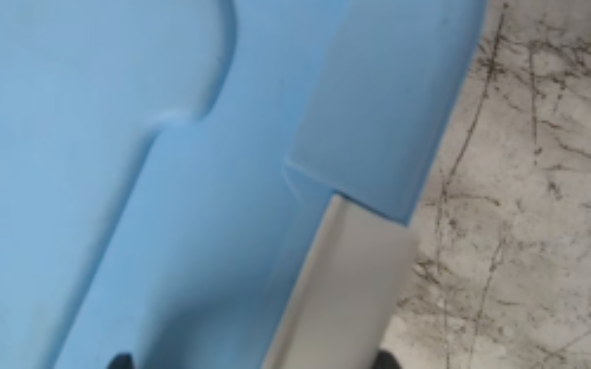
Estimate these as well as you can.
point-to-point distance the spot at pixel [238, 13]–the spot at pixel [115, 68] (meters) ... 0.03
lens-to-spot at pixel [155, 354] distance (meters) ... 0.10
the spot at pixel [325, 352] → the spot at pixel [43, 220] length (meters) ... 0.07
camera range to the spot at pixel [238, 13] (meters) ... 0.10
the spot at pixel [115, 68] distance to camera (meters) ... 0.10
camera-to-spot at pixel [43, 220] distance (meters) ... 0.10
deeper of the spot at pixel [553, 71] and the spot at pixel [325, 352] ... spot at pixel [553, 71]
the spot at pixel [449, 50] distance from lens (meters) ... 0.09
